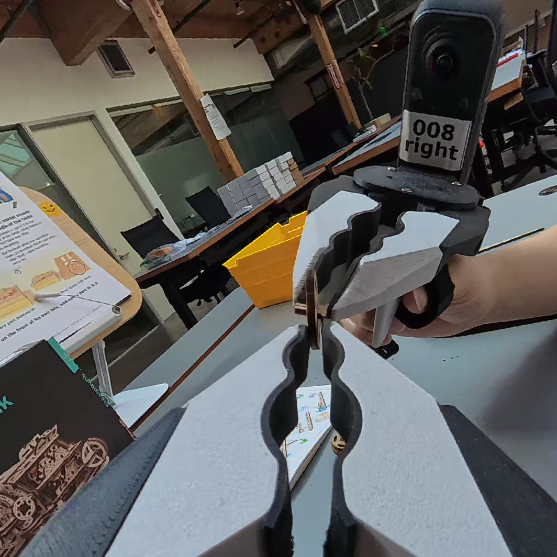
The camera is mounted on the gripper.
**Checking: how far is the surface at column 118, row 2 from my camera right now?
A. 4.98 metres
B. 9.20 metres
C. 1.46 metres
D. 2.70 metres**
A

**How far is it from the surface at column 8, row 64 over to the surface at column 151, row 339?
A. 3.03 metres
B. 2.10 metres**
A

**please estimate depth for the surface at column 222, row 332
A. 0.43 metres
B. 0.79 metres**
B

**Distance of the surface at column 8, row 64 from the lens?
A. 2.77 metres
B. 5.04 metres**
B

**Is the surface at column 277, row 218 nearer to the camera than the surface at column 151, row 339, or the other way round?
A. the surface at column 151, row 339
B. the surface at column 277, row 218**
B

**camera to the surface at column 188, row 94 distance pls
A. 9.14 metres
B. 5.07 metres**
B

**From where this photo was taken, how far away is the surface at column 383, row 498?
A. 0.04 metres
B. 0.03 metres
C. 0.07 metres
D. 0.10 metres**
C

